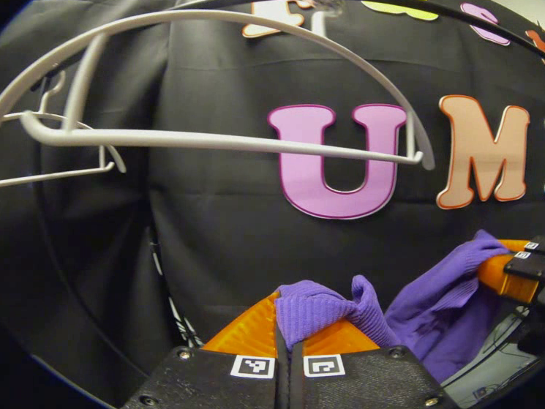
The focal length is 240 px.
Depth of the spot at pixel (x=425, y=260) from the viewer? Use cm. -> 45.4 cm.
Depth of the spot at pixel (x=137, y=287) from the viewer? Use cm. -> 51.5 cm.
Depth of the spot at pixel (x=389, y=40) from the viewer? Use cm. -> 36.1 cm.
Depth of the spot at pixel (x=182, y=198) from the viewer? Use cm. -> 55.5 cm.
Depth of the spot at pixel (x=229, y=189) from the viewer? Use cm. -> 53.0 cm.
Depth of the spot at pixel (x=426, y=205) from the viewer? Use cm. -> 42.9 cm.
